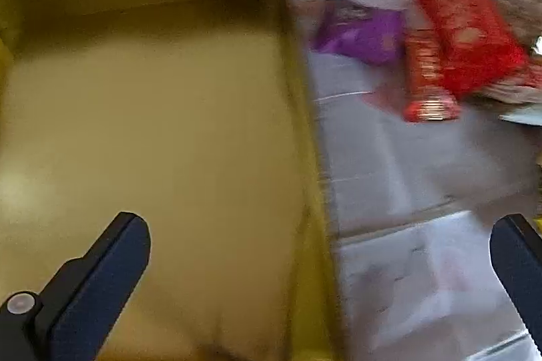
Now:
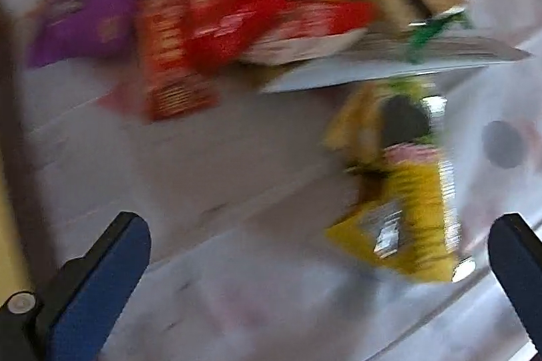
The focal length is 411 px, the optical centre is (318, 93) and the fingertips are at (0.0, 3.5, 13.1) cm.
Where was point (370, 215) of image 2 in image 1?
out of view
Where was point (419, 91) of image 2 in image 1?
out of view
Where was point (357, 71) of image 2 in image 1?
out of view
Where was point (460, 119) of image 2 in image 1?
out of view
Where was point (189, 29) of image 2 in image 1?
[447, 60]
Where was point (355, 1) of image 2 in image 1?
out of view
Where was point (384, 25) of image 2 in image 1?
out of view
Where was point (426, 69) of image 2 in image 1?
out of view
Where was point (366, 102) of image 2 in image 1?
out of view
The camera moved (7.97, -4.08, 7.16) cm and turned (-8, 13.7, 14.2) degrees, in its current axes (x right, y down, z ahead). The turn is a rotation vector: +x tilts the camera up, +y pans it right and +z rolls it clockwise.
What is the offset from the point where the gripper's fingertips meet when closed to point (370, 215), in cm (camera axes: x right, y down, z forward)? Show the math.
Same point in image 1: out of view, so can't triangulate
Estimated depth: about 18.5 cm
Right of the camera: about 2.4 cm
Down from the camera: about 5.7 cm
Offset = (right, down, depth) - fingertips = (2.4, 5.7, 18.5) - (0.0, 3.5, 13.1) = (2.4, 2.2, 5.4) cm
Between the fingers? no
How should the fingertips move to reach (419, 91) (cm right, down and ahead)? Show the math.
Same point in image 1: out of view, so can't triangulate
Estimated depth: about 21.8 cm
Right of the camera = (x - centre x) * depth / focal length = (419 - 318) * 21.8 / 411 = 5.4 cm
Down from the camera = (y - centre y) * depth / focal length = (91 - 93) * 21.8 / 411 = -0.1 cm
Offset = (right, down, depth) - fingertips = (5.4, -0.1, 21.8) - (0.0, 3.5, 13.1) = (5.4, -3.6, 8.7) cm
Between the fingers? no
